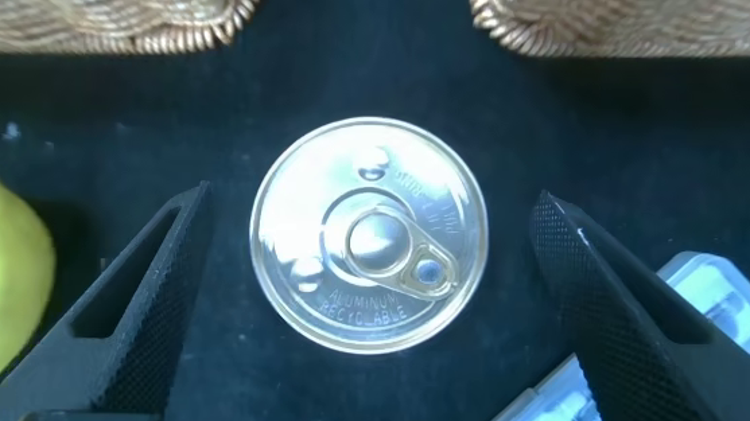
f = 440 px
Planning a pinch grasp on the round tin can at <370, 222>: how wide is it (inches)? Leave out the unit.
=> 2.6
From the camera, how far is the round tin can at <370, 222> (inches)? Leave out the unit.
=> 4.7
